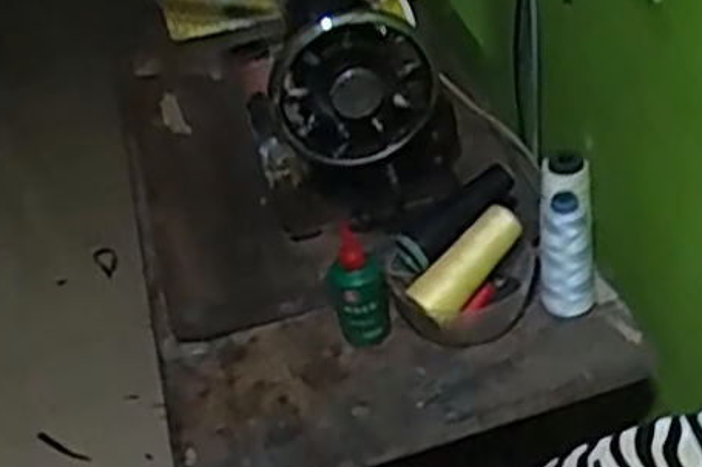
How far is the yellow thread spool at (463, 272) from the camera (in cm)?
84.6
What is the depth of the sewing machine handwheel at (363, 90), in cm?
84.9
